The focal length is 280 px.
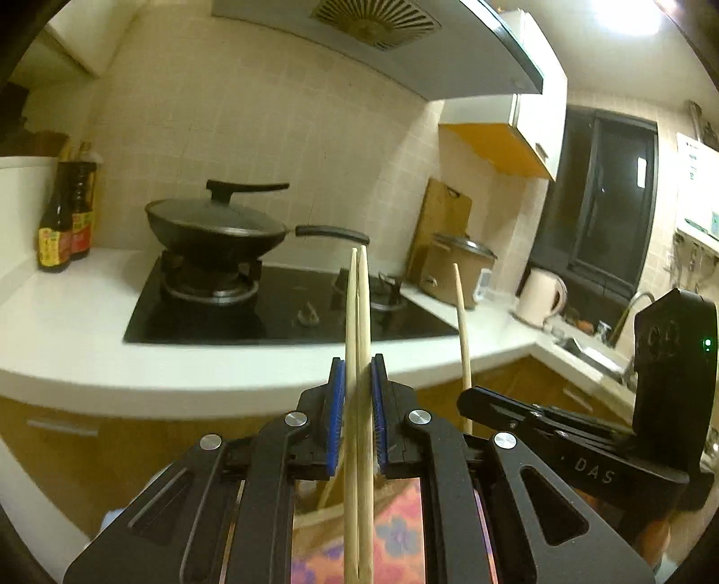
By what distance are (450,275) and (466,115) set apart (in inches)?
25.85

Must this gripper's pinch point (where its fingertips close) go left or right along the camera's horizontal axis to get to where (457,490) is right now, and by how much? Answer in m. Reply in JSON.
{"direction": "right", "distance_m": 0.022}

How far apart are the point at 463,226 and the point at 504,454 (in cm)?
133.2

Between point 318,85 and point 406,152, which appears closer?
point 318,85

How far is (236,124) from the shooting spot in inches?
24.56

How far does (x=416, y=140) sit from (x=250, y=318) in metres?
0.928

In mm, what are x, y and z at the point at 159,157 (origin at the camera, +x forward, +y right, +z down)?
(544, -556, -394)

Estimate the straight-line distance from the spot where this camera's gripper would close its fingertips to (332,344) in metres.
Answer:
0.336

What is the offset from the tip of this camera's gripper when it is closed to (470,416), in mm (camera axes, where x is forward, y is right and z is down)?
(13, 66, 35)

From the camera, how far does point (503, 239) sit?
127.5 centimetres

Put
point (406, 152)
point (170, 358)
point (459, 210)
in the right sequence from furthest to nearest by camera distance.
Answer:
1. point (459, 210)
2. point (406, 152)
3. point (170, 358)

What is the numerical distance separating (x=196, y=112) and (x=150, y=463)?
83.3 centimetres

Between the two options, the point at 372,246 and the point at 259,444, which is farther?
the point at 372,246

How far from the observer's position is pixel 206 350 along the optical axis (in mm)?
335

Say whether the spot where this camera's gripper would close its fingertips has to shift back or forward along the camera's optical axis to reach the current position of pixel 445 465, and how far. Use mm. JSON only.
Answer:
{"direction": "back", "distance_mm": 74}

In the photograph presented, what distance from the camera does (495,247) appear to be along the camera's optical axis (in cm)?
131.2

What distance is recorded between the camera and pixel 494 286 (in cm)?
131.0

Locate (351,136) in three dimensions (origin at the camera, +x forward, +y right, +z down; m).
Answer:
(0.821, -0.027, -0.547)

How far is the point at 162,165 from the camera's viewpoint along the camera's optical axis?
0.561m

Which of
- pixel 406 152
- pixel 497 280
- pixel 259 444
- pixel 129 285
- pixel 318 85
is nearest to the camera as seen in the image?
pixel 259 444

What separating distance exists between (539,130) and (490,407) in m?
1.181

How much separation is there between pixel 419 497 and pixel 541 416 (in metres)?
0.308

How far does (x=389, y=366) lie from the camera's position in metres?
0.446

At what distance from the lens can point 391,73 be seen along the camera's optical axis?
2.429 feet

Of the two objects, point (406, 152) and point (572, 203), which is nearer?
point (406, 152)

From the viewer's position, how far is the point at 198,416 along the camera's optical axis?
27.8 cm

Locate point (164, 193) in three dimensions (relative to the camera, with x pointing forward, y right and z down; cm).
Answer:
(59.8, -55.1, -29.7)
